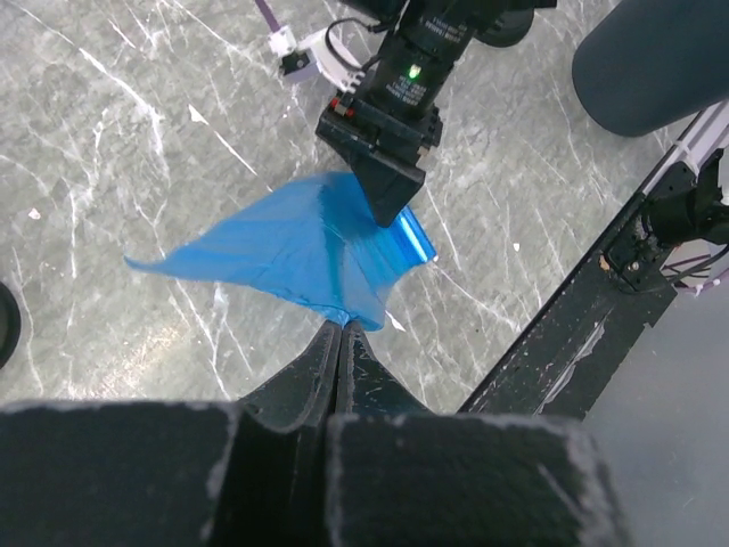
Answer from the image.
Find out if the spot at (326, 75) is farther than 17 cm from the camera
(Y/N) Y
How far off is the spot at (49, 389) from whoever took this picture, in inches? Around 15.4 in
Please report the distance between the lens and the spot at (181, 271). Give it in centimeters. Around 42.3 cm
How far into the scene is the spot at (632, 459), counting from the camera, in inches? Around 20.8 in
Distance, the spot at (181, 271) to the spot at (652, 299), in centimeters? Around 56.5 cm
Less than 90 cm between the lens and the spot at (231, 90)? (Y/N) Y
